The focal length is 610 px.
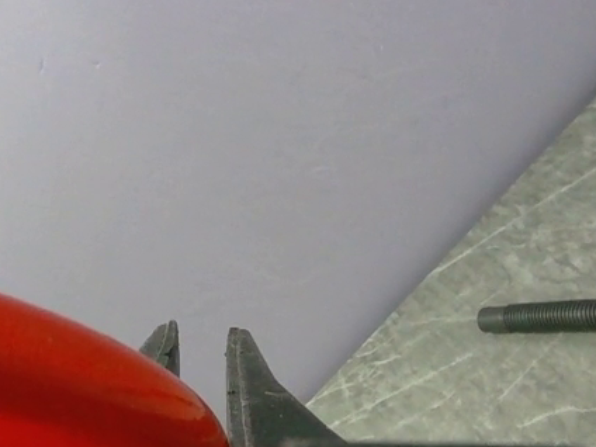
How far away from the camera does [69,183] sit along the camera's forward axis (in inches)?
23.85

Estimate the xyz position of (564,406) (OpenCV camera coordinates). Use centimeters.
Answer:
(20.4, 14.2, 48.6)

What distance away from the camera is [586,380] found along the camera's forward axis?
1.595 feet

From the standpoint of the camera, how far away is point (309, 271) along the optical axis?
0.70 metres

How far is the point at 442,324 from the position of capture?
640 mm

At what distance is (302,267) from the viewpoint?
69.4 centimetres

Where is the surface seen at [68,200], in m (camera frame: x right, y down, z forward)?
(-0.238, -0.024, 0.611)

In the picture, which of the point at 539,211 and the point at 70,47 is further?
the point at 539,211

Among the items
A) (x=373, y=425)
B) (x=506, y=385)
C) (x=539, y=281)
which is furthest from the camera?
(x=373, y=425)

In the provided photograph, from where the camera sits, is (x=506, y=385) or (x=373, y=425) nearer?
(x=506, y=385)

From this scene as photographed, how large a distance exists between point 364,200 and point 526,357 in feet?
0.77

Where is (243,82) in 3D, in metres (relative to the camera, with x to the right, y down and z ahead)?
(-0.055, -0.138, 0.608)

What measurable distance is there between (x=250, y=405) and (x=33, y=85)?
0.56 meters

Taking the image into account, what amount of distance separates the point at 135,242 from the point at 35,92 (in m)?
0.18

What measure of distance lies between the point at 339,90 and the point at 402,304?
0.818ft

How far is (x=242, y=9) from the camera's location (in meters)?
0.58

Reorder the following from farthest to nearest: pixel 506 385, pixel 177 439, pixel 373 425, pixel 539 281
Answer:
pixel 373 425
pixel 539 281
pixel 506 385
pixel 177 439

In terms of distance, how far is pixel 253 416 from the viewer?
8.6 cm

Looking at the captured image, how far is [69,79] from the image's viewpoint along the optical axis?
0.57 m

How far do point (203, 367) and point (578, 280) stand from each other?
0.41 m

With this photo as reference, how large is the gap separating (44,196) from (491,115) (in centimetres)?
47.5

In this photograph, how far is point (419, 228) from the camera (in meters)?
0.71

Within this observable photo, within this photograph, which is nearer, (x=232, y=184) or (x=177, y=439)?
(x=177, y=439)
